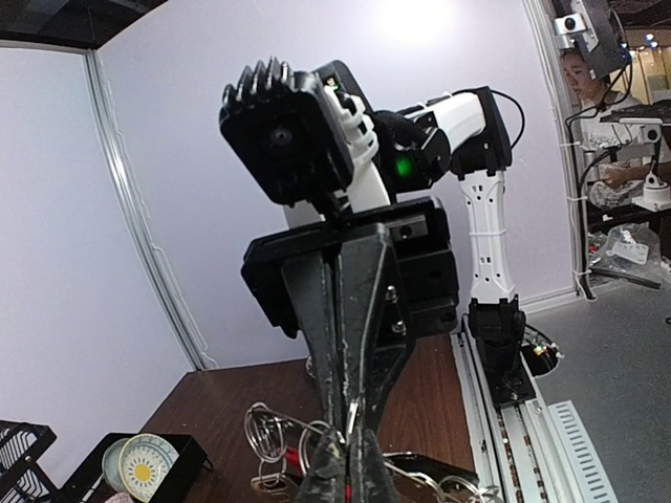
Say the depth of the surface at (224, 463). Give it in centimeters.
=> From the lens, the surface at (224, 463) is about 52.0 centimeters away.
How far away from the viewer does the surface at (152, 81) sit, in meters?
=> The camera sees the surface at (152, 81) at a depth of 0.689 meters.
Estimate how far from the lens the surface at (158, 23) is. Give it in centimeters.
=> The camera is separated from the surface at (158, 23) by 63.3 centimeters.
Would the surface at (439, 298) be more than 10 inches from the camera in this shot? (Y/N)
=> N
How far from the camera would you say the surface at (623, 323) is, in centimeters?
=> The z-distance from the camera to the surface at (623, 323) is 52.5 centimeters.
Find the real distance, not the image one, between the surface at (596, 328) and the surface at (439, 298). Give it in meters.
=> The 3D distance between the surface at (596, 328) and the surface at (439, 298) comes to 0.582 meters.
